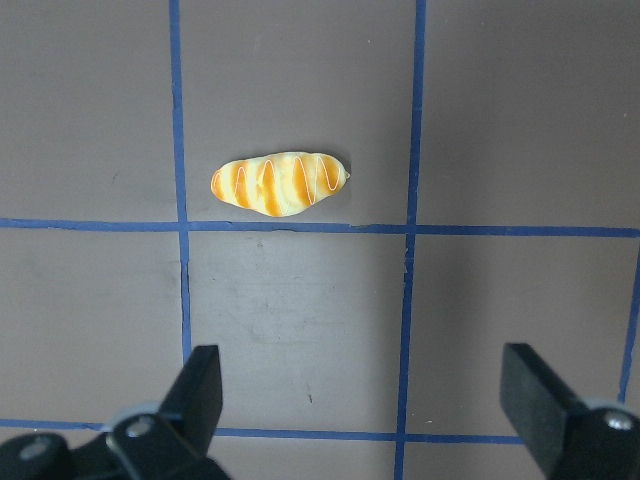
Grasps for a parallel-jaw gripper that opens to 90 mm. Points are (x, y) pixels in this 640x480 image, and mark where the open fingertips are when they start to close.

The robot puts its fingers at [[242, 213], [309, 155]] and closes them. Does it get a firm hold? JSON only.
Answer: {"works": false, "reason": "finger_hits_object"}

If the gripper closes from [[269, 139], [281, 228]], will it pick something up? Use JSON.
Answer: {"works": true}

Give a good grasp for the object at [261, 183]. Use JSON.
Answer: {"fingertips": [[278, 142], [281, 223]]}

